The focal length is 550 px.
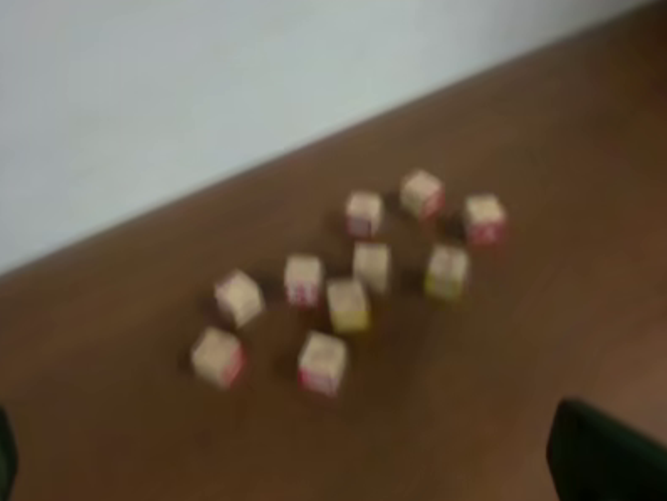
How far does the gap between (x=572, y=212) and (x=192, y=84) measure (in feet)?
1.396

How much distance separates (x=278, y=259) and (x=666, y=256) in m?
0.380

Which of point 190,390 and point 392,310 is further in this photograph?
point 392,310

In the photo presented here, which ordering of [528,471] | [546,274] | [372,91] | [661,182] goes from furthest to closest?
[372,91]
[661,182]
[546,274]
[528,471]

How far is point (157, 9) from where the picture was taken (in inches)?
19.34

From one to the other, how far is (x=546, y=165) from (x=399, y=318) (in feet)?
0.942

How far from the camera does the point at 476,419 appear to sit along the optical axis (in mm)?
445

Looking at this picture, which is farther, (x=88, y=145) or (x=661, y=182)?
(x=661, y=182)

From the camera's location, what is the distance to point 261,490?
1.342 feet

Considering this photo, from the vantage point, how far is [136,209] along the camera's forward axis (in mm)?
618

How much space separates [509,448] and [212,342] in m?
0.249

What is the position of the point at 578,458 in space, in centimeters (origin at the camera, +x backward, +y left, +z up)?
(-9.0, -3.8, -3.3)

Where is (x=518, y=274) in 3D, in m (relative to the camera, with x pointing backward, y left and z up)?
(-0.545, -0.177, -0.023)

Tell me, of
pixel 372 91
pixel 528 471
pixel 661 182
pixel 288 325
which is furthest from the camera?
pixel 372 91

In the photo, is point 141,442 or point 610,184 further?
point 610,184

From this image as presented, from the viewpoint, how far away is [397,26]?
667 mm

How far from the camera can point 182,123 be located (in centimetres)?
58.3

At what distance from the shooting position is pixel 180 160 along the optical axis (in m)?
0.612

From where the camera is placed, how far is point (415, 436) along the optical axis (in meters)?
0.436

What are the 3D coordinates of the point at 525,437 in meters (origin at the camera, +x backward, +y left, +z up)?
(-0.434, -0.146, -0.143)

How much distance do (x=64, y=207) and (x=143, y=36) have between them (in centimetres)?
20.2

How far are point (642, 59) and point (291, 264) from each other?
63.3cm

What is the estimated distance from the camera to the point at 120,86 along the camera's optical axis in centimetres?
51.6
